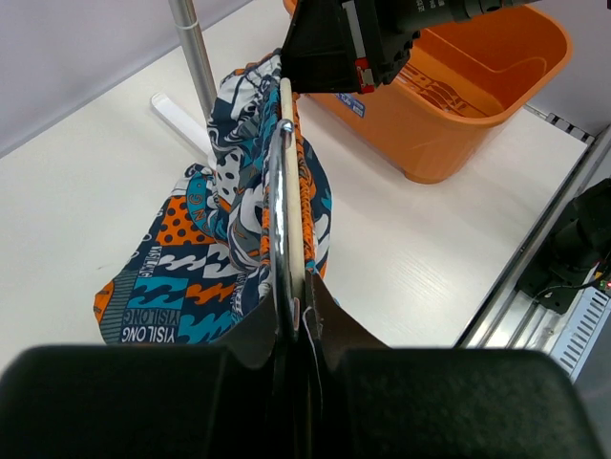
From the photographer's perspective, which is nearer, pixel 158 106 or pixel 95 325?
pixel 95 325

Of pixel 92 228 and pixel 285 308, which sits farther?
pixel 92 228

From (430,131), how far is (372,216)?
0.150 meters

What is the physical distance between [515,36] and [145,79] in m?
0.631

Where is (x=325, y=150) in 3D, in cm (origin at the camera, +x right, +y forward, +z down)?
(3.0, 62.1, -13.7)

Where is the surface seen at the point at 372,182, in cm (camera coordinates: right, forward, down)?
(10.5, 59.6, -8.1)

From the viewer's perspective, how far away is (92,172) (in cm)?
58.5

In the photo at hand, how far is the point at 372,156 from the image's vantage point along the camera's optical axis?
619mm

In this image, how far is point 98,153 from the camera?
0.603 meters

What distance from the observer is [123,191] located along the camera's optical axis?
1.877ft

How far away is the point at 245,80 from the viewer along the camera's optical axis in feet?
0.845

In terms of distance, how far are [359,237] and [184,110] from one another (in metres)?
0.379

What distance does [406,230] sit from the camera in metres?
0.559

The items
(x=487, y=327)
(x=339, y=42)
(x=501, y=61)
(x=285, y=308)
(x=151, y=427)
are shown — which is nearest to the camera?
(x=151, y=427)

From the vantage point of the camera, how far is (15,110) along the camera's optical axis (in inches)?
23.21

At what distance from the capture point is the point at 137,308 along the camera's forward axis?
46.5 cm

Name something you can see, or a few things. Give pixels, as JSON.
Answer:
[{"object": "metal wire", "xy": [275, 220]}, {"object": "cream bar", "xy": [287, 163]}]

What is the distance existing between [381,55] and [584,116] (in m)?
0.677
